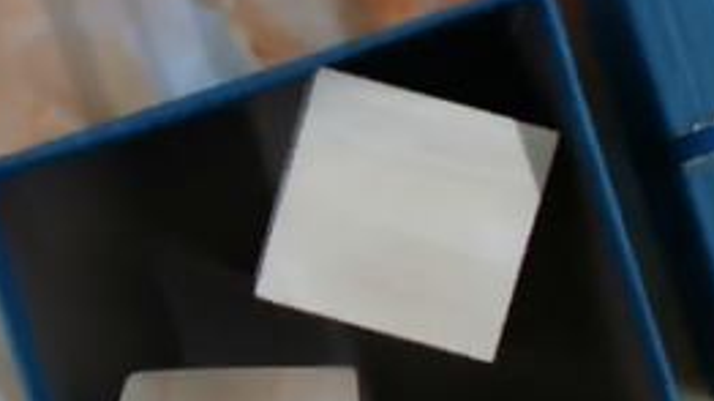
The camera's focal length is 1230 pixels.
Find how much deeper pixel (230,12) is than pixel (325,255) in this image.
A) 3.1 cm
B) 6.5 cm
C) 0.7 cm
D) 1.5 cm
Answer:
B
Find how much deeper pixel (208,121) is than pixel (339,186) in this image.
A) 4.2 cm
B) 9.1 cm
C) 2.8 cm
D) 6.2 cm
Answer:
D
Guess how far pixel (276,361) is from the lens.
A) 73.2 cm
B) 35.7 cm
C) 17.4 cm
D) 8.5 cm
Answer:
B
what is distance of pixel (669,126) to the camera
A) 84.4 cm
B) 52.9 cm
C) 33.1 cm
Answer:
C
